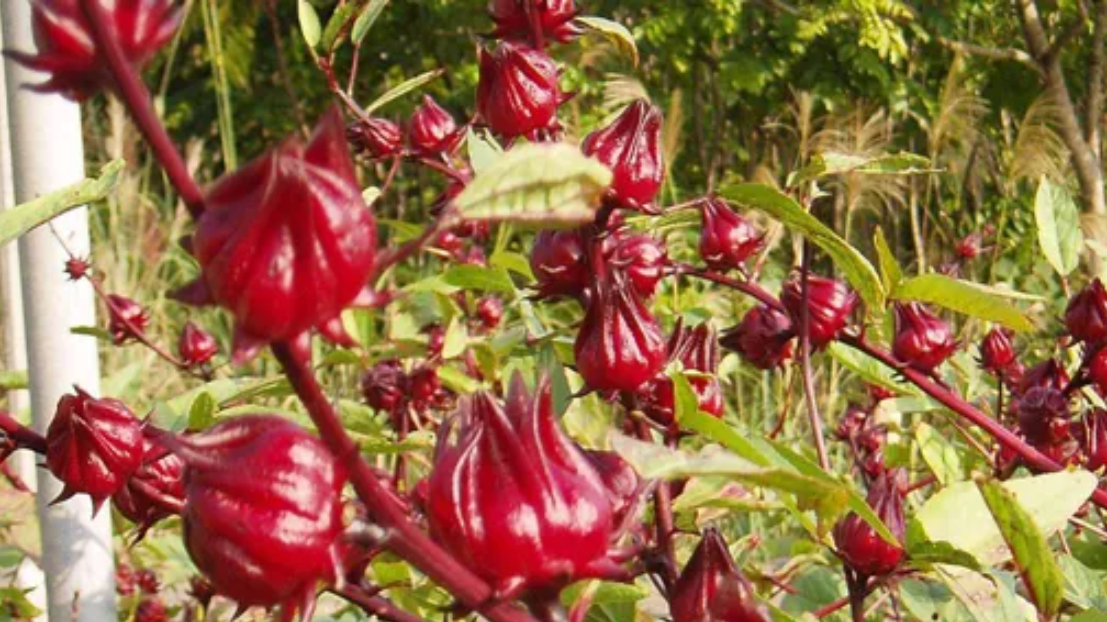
In camera coordinates, the red fruit pod near column 288, row 240 has a depth of 39.8 cm.
Point column 323, row 245 lies at roughly 40.2 cm from the camera.
Seen from the camera, point column 84, row 53 lies at a depth of 40.1 cm.
Along the camera's viewing axis, point column 255, row 471 is 42.1 cm out.
The camera sees point column 80, row 14 at a depth of 39.6 cm.
Straight-line distance, the red fruit pod near column 288, row 240 to point column 80, row 14: 5.8 cm.
